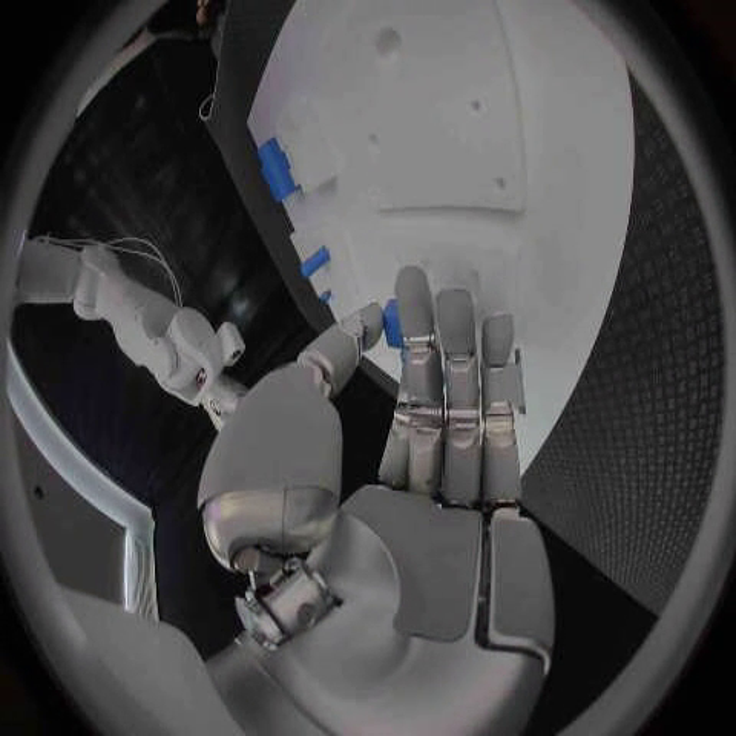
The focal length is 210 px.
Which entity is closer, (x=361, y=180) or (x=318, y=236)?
(x=361, y=180)

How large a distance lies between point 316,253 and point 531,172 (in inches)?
8.44

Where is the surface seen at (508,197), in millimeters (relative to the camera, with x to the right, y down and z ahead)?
(64, -65, 73)

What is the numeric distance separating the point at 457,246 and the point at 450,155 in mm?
47

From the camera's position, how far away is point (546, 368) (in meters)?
0.113

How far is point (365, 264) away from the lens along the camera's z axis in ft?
0.691

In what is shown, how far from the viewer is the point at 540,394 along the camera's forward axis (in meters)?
0.128

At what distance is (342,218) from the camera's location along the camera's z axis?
193mm

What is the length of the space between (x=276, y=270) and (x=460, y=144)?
0.691m

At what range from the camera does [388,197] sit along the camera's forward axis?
5.11 inches

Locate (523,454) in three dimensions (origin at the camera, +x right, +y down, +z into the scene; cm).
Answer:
(16.1, 7.3, 18.0)

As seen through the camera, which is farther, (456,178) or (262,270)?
(262,270)

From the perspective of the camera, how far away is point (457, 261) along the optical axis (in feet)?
0.408

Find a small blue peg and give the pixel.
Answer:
(391,322)

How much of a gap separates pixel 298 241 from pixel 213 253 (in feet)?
1.509

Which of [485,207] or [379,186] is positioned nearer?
[485,207]

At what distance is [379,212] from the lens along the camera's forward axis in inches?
6.00

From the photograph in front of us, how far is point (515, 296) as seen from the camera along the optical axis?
0.106 m
